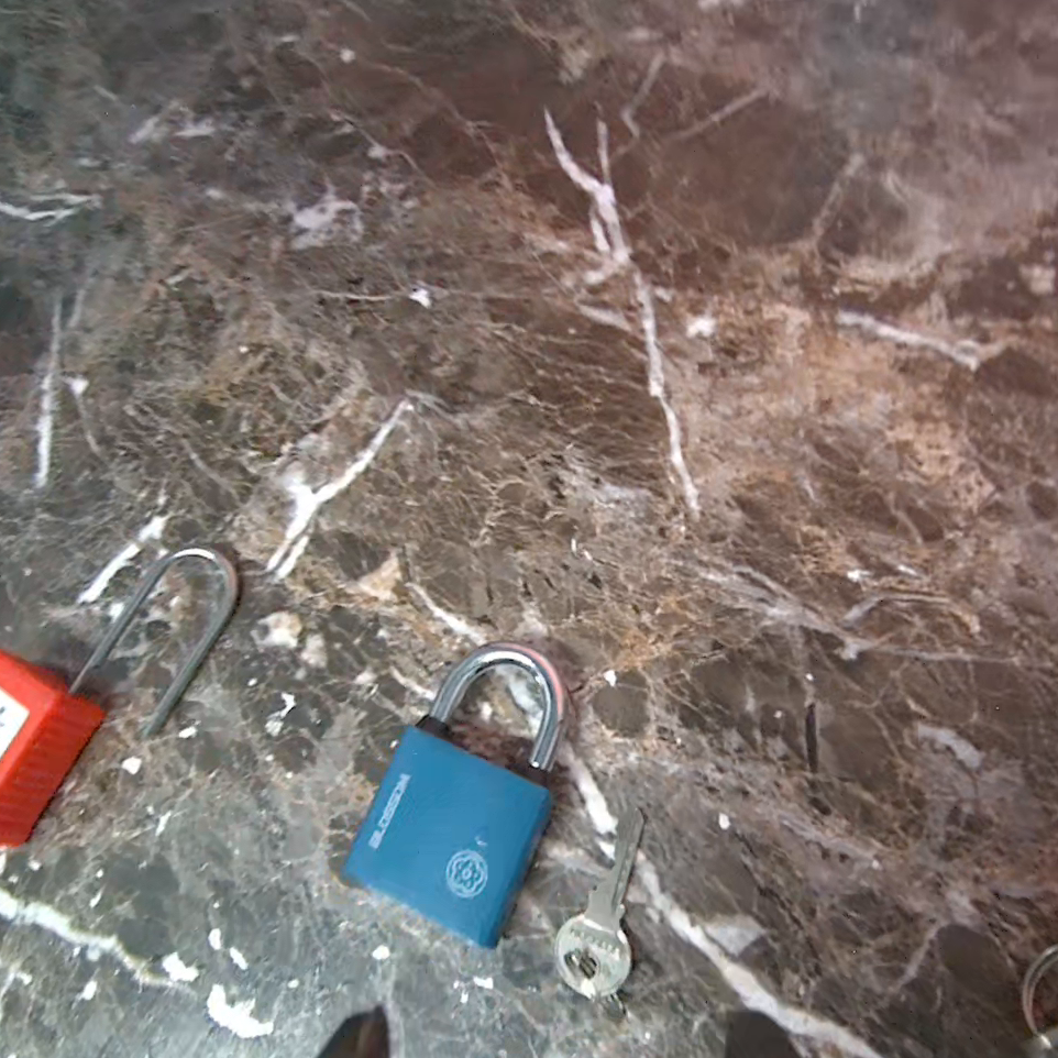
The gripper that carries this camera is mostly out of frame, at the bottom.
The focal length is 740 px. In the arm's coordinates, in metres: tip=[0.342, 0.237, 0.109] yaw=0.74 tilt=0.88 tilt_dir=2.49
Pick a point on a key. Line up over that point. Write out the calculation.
Key: pixel (591, 937)
Going straight down, the gripper lands at: (623, 1003)
Error right in the picture ≈ -0.007 m
Error up in the picture ≈ 0.013 m
Picture right, in the arm's axes = (cos(yaw), sin(yaw)) = (cos(0.74), sin(0.74)) = (0.738, 0.674)
Picture up, in the arm's axes = (-sin(yaw), cos(yaw)) = (-0.674, 0.738)
Move = error right * picture right + error up * picture up = -0.007 * (0.738, 0.674) + 0.013 * (-0.674, 0.738) = (-0.014, 0.005) m
Target = tip + move = (0.342, 0.237) + (-0.014, 0.005) = (0.328, 0.242) m
Distance to move = sqrt((-0.014)^2 + 0.005^2) = 0.015 m
Already lined up (within 0.02 m)? 0.015 < 0.02, so yes
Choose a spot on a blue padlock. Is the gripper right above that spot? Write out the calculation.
Blue padlock: pixel (459, 813)
Going straight down, the gripper lands at: (623, 1003)
Error right in the picture ≈ -0.038 m
Error up in the picture ≈ 0.040 m
Picture right, in the arm's axes = (cos(yaw), sin(yaw)) = (cos(0.74), sin(0.74)) = (0.738, 0.674)
Picture up, in the arm's axes = (-sin(yaw), cos(yaw)) = (-0.674, 0.738)
Move = error right * picture right + error up * picture up = -0.038 * (0.738, 0.674) + 0.040 * (-0.674, 0.738) = (-0.055, 0.004) m
Target = tip + move = (0.342, 0.237) + (-0.055, 0.004) = (0.287, 0.241) m
Distance to move = sqrt((-0.055)^2 + 0.004^2) = 0.055 m
Lined up (within 0.02 m)? 0.055 >= 0.02, so no
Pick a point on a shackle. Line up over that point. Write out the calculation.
Shackle: pixel (503, 652)
Going straight down, the gripper lands at: (623, 1003)
Error right in the picture ≈ -0.028 m
Error up in the picture ≈ 0.082 m
Picture right, in the arm's axes = (cos(yaw), sin(yaw)) = (cos(0.74), sin(0.74)) = (0.738, 0.674)
Picture up, in the arm's axes = (-sin(yaw), cos(yaw)) = (-0.674, 0.738)
Move = error right * picture right + error up * picture up = -0.028 * (0.738, 0.674) + 0.082 * (-0.674, 0.738) = (-0.076, 0.042) m
Target = tip + move = (0.342, 0.237) + (-0.076, 0.042) = (0.266, 0.279) m
Distance to move = sqrt((-0.076)^2 + 0.042^2) = 0.087 m
Already lined up (within 0.02 m)? 0.087 >= 0.02, so no
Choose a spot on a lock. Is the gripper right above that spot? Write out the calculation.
Lock: pixel (3, 739)
Going straight down, the gripper lands at: (623, 1003)
Error right in the picture ≈ -0.179 m
Error up in the picture ≈ 0.065 m
Picture right, in the arm's axes = (cos(yaw), sin(yaw)) = (cos(0.74), sin(0.74)) = (0.738, 0.674)
Picture up, in the arm's axes = (-sin(yaw), cos(yaw)) = (-0.674, 0.738)
Move = error right * picture right + error up * picture up = -0.179 * (0.738, 0.674) + 0.065 * (-0.674, 0.738) = (-0.176, -0.073) m
Target = tip + move = (0.342, 0.237) + (-0.176, -0.073) = (0.166, 0.164) m
Distance to move = sqrt((-0.176)^2 + (-0.073)^2) = 0.191 m
Lined up (within 0.02 m)? 0.191 >= 0.02, so no
